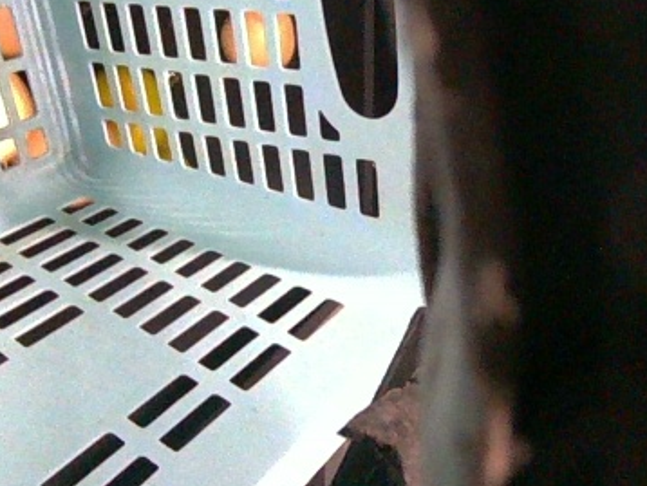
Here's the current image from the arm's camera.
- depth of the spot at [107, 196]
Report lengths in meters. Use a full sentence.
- The spot at [107, 196] lies at roughly 0.334 meters from the camera.
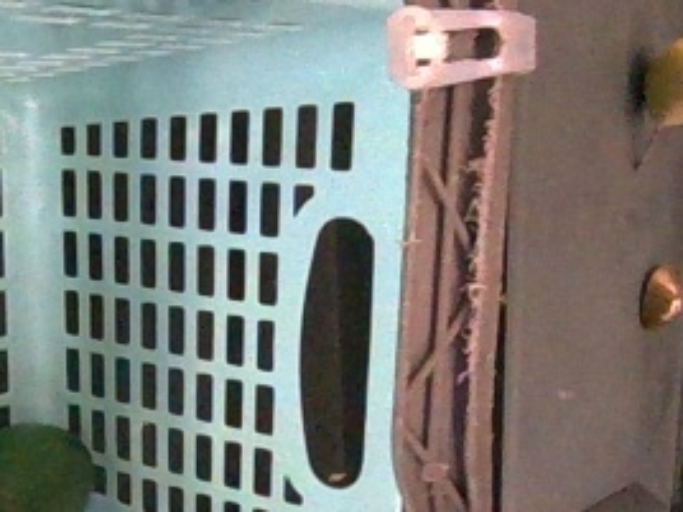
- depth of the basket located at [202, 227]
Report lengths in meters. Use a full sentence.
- The basket located at [202, 227] lies at roughly 0.414 meters from the camera.
